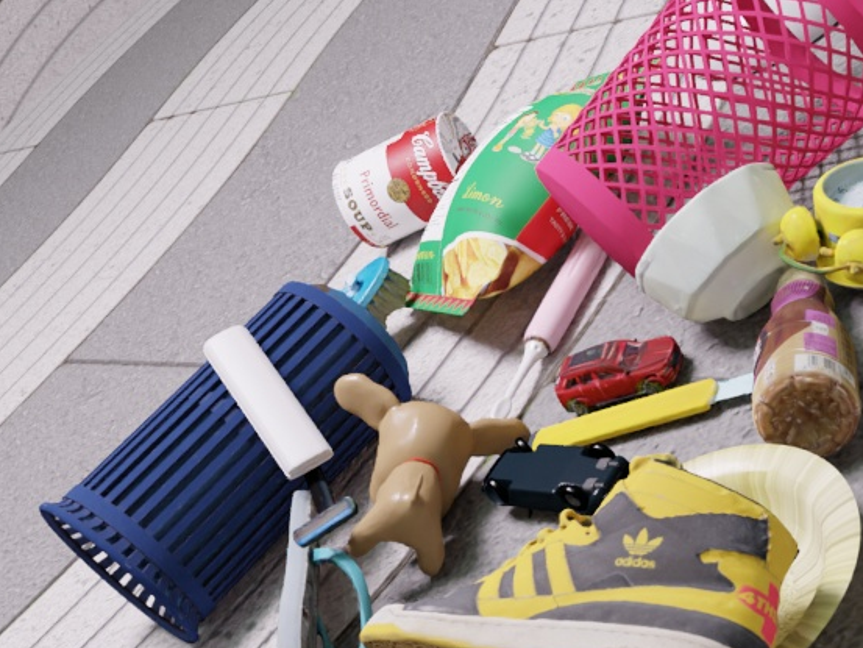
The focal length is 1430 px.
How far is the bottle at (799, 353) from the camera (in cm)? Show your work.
Edges: (818, 277), (802, 448)
Real size parallel to the image plane: about 10.1 cm
Size in pixels = sqrt((818 - 802)^2 + (448 - 277)^2) = 172 px
Distance from the camera = focal length * real size / size in pixels = 1430 * 10.1 / 172 = 84.0 cm
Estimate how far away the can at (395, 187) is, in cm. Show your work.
Edges: (340, 215), (476, 146)
Real size parallel to the image plane: about 13.9 cm
Size in pixels = sqrt((476 - 340)^2 + (215 - 146)^2) = 153 px
Distance from the camera = focal length * real size / size in pixels = 1430 * 13.9 / 153 = 129.9 cm
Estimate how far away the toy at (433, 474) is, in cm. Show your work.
Edges: (333, 385), (526, 440)
Real size parallel to the image plane: about 13.0 cm
Size in pixels = sqrt((526 - 333)^2 + (440 - 385)^2) = 201 px
Distance from the camera = focal length * real size / size in pixels = 1430 * 13.0 / 201 = 92.5 cm
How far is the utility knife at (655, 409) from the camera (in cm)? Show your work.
Edges: (532, 445), (753, 380)
Real size parallel to the image plane: about 14.6 cm
Size in pixels = sqrt((753 - 532)^2 + (445 - 380)^2) = 230 px
Distance from the camera = focal length * real size / size in pixels = 1430 * 14.6 / 230 = 90.8 cm
